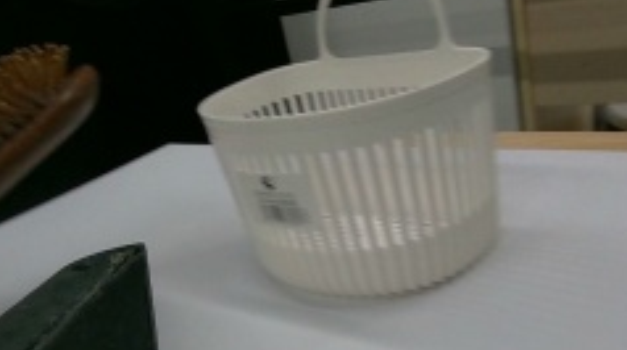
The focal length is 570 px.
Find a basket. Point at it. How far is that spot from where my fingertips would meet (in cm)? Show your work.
Where the fingertips would meet: pixel (404, 264), depth ≈ 11.2 cm
Basket: pixel (370, 185), depth ≈ 25.6 cm
Ahead = object depth - fingertip depth = 25.6 - 11.2 = 14.4 cm
Right of the fingertips ≈ -0.4 cm
Down from the fingertips ≈ -2.7 cm
Straight-line distance = √(ahead² + right² + down²) = √(14.4² + (-0.4)² + (-2.7)²) = 14.7 cm
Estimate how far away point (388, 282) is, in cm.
27.9
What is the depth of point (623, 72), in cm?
132.7
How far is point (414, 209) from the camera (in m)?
0.265
